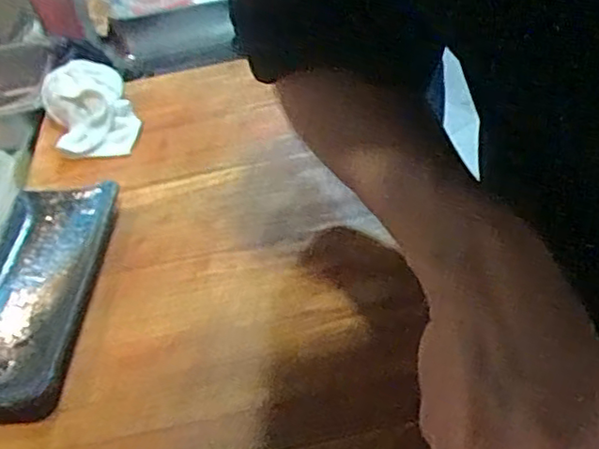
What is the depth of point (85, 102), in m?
0.604
